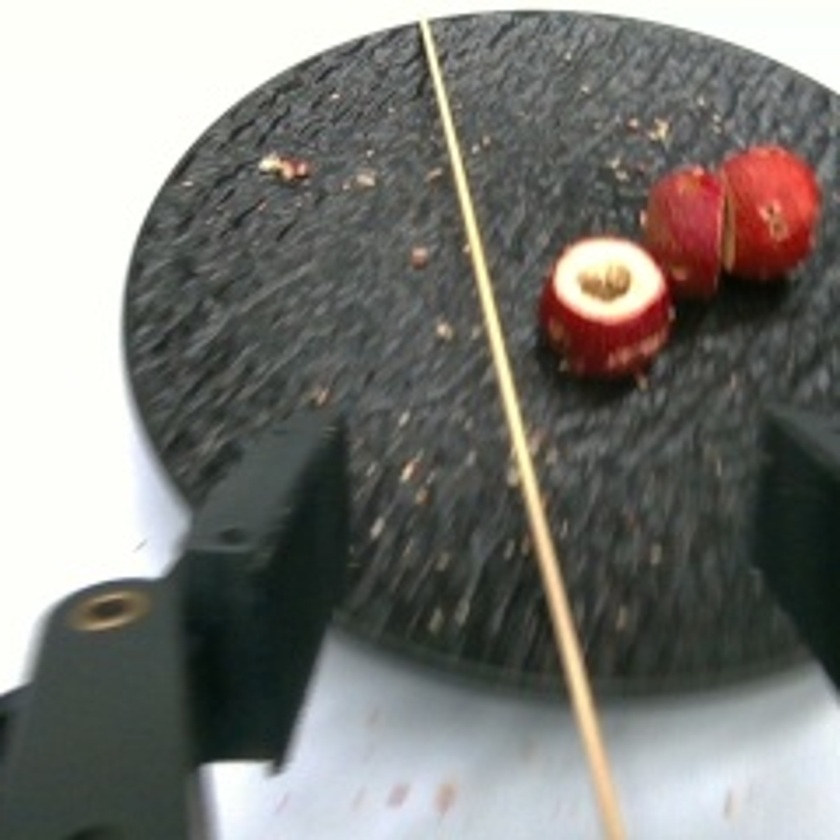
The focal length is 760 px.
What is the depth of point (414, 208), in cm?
20.4
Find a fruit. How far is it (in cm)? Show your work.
Location: (603, 299)
Opposite edges: (605, 239), (605, 376)
Apparent size = 376 − 239 = 137 px
True size ≈ 3.2 cm
Distance from the camera = focal length × true size ÷ apparent size = 760 × 3.2 ÷ 137 = 17.8 cm
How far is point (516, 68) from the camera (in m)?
0.229
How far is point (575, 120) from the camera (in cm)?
22.3
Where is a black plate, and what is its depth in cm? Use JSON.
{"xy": [288, 320], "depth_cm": 17.8}
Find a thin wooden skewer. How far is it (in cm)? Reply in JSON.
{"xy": [579, 684], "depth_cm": 12.9}
